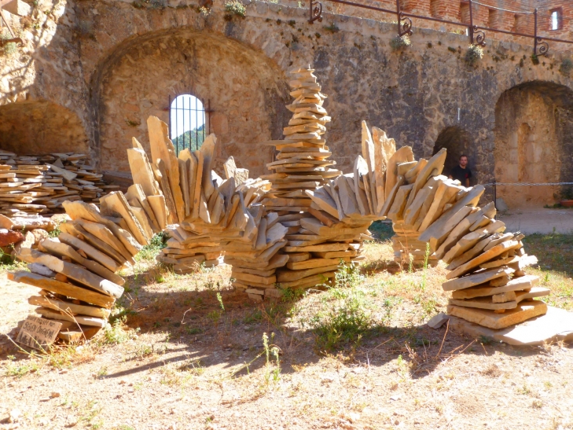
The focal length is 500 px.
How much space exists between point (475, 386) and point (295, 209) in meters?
2.87

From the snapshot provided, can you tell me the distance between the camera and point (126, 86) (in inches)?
402

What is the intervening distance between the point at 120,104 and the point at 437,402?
906 centimetres

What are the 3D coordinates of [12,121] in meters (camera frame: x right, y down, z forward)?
(-5.03, -1.72, 9.11)

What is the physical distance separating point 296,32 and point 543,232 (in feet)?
21.3

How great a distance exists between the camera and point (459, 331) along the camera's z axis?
13.0 feet

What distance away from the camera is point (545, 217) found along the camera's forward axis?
12427 millimetres

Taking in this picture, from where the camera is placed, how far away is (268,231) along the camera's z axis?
511cm

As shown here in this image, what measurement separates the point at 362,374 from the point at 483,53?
1125 cm

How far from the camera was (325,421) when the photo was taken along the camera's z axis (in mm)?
2721

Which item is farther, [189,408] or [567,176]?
[567,176]

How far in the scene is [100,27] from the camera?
30.0ft

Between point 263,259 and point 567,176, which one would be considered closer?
point 263,259

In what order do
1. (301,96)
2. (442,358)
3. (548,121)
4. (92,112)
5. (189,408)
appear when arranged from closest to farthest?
(189,408) < (442,358) < (301,96) < (92,112) < (548,121)

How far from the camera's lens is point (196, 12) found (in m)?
9.65

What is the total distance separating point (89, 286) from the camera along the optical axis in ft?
12.5

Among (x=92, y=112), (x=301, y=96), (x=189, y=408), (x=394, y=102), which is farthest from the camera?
(x=394, y=102)

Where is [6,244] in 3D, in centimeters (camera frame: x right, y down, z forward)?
(-399, 43, 708)

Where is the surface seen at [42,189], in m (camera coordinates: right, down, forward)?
(-4.14, -0.43, 8.43)

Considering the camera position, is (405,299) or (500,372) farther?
(405,299)

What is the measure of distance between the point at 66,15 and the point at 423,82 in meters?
7.59

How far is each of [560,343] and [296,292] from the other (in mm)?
2410

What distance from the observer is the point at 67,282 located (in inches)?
147
